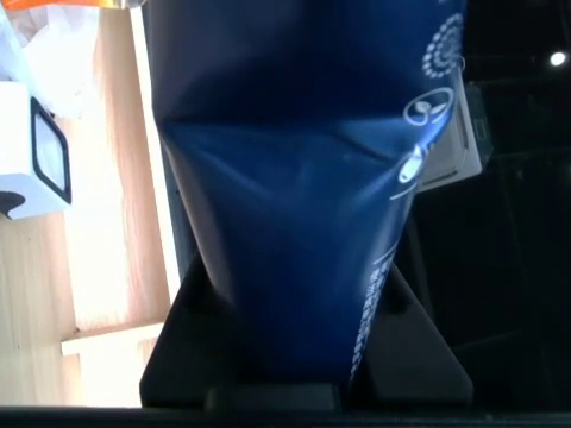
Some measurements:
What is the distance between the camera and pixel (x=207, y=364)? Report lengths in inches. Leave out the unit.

3

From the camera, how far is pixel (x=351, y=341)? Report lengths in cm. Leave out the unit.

7

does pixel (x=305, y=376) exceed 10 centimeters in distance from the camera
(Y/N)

N.

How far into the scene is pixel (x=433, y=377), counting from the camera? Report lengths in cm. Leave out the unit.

7

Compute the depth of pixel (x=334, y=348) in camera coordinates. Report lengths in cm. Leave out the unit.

7

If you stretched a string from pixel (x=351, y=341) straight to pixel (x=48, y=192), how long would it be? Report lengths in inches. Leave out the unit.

15

